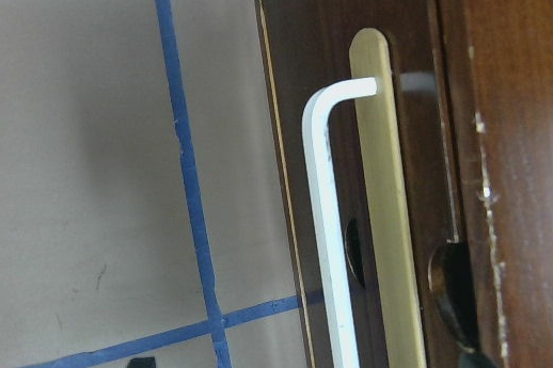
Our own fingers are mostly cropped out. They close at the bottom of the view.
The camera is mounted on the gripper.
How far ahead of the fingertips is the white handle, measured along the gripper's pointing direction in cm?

approximately 4.6 cm

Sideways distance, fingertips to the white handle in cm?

0.7 cm to the right

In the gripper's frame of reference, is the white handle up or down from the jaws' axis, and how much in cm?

8.3 cm up

